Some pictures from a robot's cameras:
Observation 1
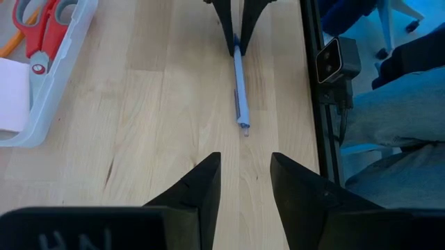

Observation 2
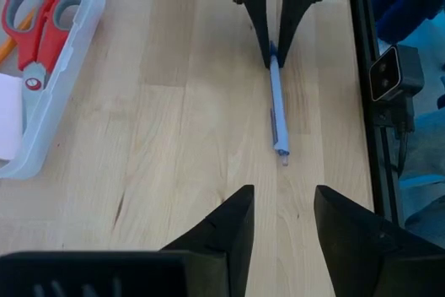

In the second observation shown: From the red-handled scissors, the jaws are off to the right as seen in the photo.
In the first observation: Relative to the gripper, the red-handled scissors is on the left.
